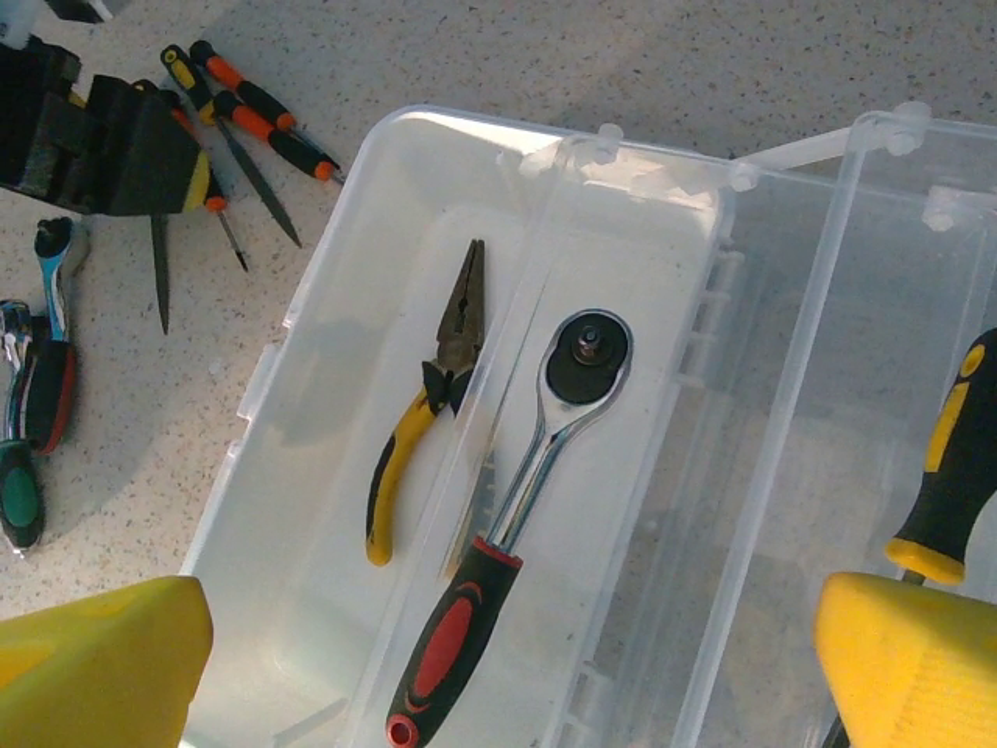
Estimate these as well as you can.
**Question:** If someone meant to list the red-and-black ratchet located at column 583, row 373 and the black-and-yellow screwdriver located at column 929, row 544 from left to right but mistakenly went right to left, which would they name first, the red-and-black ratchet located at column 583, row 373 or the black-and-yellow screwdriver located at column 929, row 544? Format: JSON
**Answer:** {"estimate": "the black-and-yellow screwdriver"}

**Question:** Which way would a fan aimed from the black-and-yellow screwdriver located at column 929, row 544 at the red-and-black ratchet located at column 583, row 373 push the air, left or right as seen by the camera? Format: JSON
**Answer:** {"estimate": "left"}

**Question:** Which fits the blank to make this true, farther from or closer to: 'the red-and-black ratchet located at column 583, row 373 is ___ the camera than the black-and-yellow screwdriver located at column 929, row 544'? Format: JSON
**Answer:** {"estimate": "farther from"}

